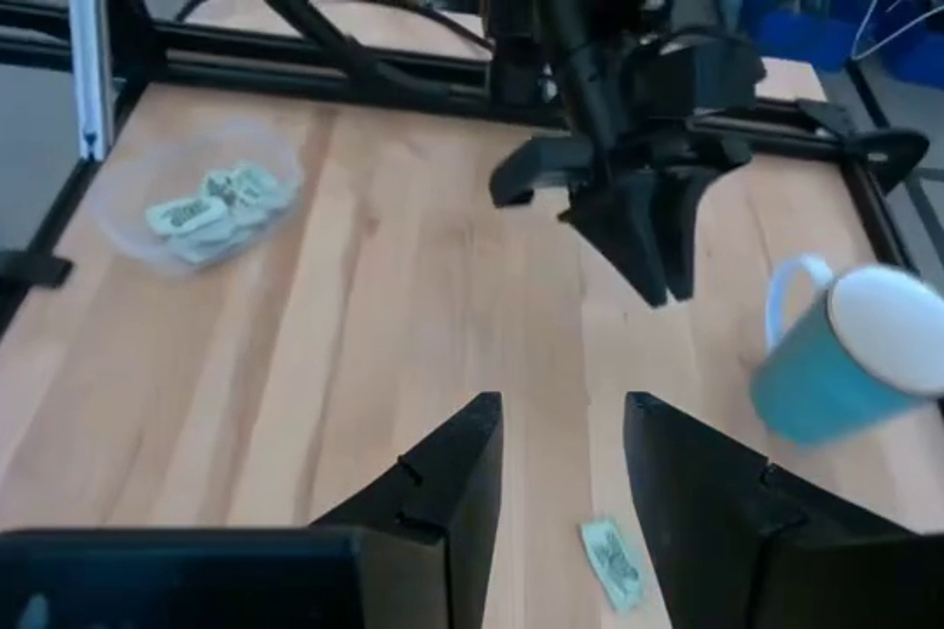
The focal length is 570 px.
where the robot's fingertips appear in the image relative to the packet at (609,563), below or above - above
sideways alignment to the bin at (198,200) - 26 centimetres left
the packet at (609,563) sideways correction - 6 centimetres right
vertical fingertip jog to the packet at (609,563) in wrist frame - 22 centimetres down
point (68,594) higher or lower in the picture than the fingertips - lower
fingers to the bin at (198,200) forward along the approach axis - 36 centimetres
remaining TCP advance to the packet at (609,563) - 19 centimetres
